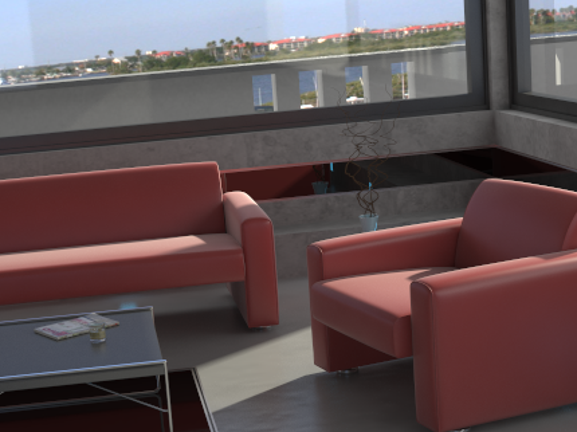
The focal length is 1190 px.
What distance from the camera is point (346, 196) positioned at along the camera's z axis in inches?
329

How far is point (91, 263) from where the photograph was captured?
6.44 m

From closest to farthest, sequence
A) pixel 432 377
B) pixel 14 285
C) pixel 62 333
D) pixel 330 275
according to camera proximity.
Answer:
pixel 432 377 → pixel 62 333 → pixel 330 275 → pixel 14 285

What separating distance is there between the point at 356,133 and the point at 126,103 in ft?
5.24

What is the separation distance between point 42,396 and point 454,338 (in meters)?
2.16

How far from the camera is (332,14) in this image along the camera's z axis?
27.2 feet

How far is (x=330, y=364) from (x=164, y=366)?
4.10 feet

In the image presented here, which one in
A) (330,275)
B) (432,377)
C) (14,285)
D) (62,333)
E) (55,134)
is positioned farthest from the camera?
(55,134)

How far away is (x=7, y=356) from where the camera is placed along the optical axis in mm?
5063

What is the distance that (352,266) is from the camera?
5.79m

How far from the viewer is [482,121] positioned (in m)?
8.45

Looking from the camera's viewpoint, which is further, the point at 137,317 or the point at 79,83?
the point at 79,83

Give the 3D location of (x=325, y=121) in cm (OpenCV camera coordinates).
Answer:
(25, -66, 833)

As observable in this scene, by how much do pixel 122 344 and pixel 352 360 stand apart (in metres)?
1.26

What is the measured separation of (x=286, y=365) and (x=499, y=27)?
3379mm

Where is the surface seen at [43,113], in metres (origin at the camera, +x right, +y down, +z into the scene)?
(-1.68, -0.70, 8.05)

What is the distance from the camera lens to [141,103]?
816 centimetres

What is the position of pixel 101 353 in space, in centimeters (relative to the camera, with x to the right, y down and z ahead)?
(-80, 59, 502)

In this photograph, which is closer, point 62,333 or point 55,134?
point 62,333

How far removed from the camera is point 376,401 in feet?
18.0

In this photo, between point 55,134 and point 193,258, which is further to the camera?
point 55,134

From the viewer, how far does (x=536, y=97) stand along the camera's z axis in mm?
8012

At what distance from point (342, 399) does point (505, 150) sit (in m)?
3.27
